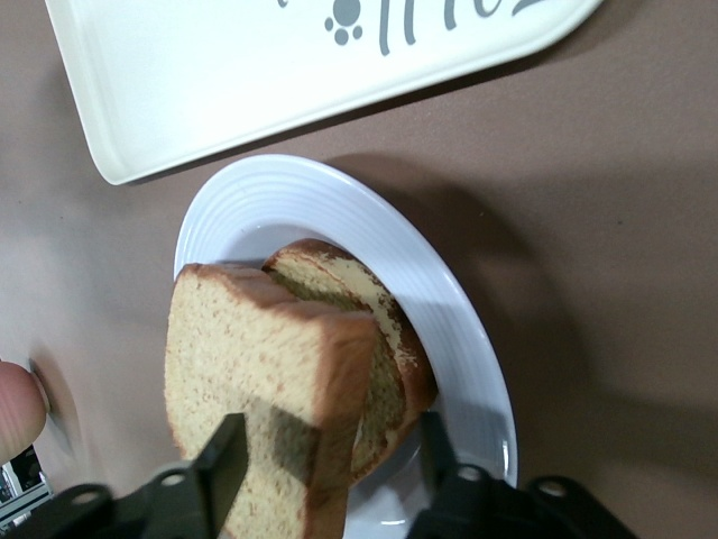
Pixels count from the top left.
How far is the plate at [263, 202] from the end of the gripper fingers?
104 millimeters
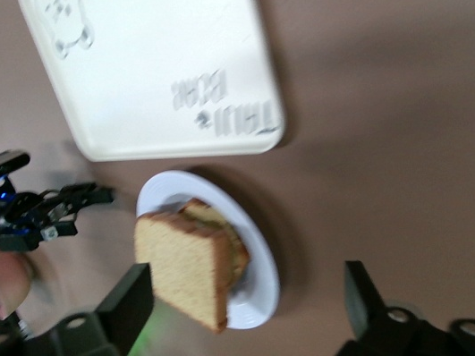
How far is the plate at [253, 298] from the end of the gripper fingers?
269 millimeters
